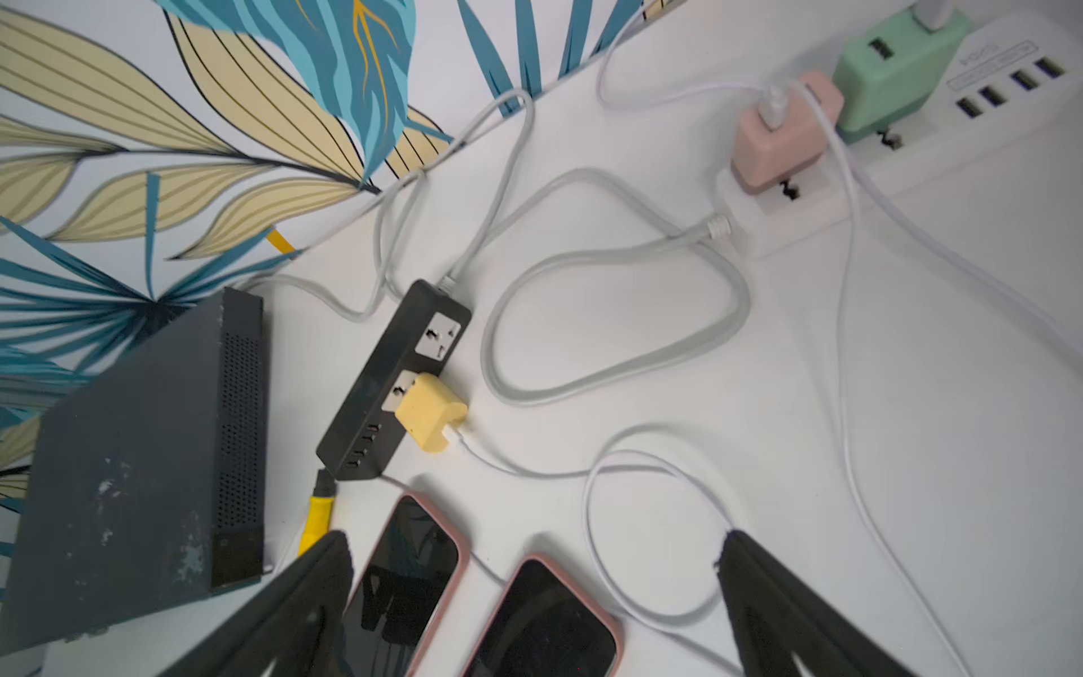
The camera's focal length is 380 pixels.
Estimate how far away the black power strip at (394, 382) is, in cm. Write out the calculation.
Real span ≈ 15.9 cm
Edges: (338, 479), (445, 294)
Span in the image = √((445 − 338)² + (479 − 294)²) = 214 px
Depth = focal length × real span ÷ span in the image = 380 × 15.9 ÷ 214 = 28.2 cm
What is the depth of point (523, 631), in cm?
23.6
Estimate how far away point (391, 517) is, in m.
0.300
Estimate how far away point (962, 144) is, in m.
0.198
